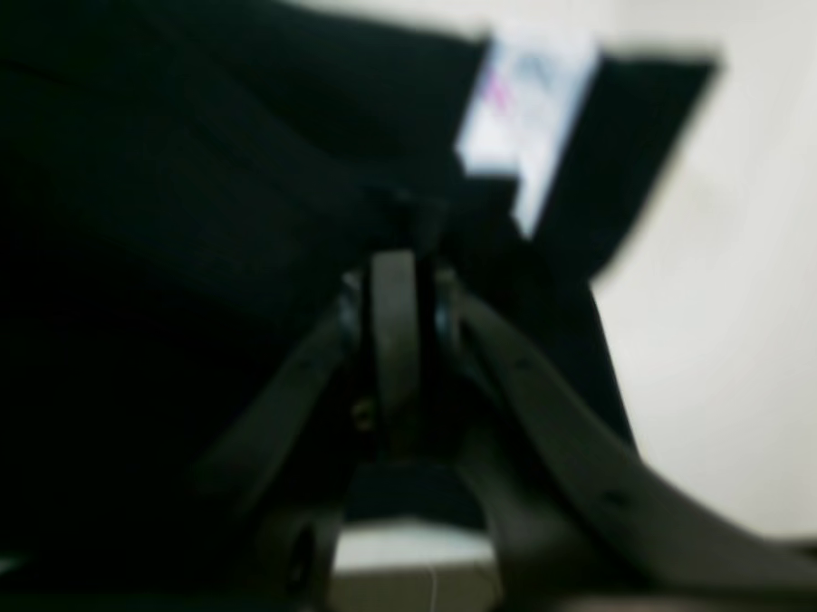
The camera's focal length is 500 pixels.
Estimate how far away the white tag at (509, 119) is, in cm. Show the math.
True span ≈ 3.9 cm
Edge pixels: (469, 104), (566, 140)
Span in the image = √((566 - 469)² + (140 - 104)²) = 103 px
Depth = focal length × true span / span in the image = 500 × 3.9 / 103 = 18.9 cm
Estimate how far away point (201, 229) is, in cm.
15.7
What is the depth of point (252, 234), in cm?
16.0
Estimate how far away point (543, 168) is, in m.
0.181
